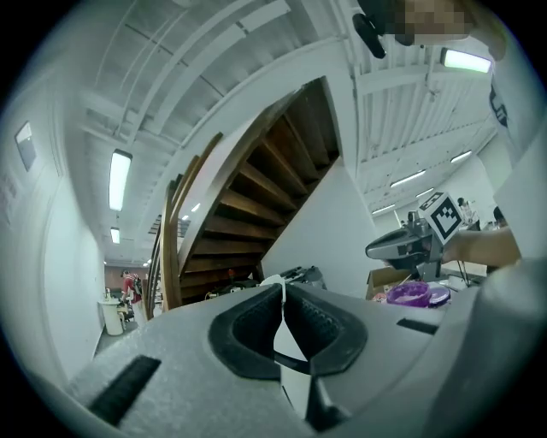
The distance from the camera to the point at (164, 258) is 96.8 centimetres.
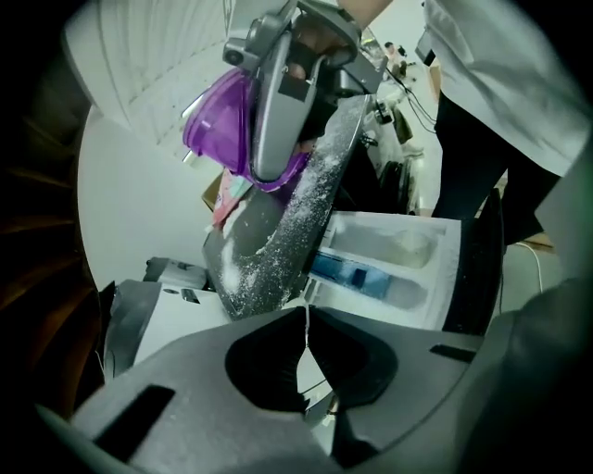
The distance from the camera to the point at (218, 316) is 33.1 centimetres.
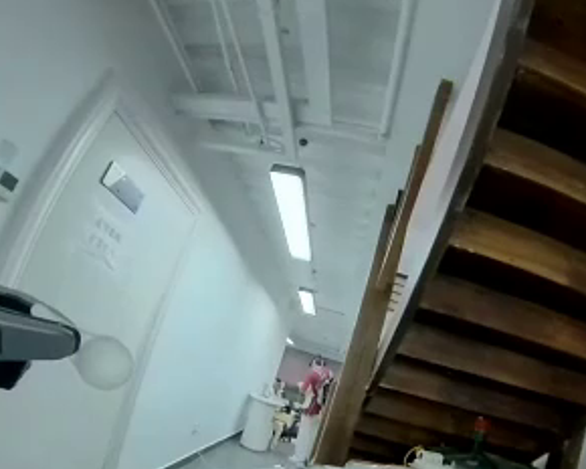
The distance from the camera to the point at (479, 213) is 94.4 centimetres.
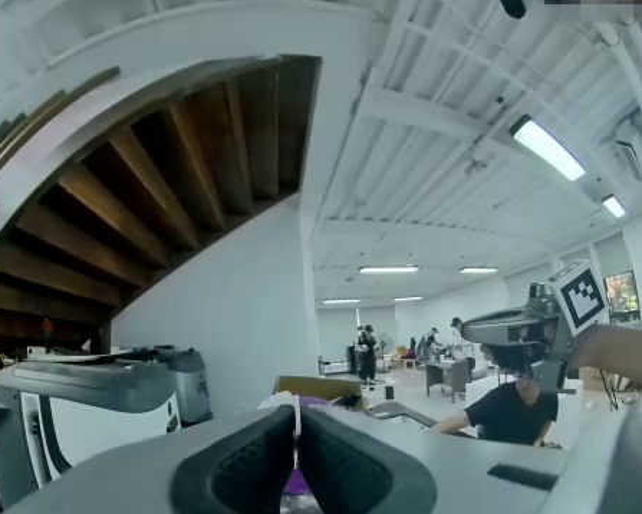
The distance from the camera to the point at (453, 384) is 333.3 centimetres.
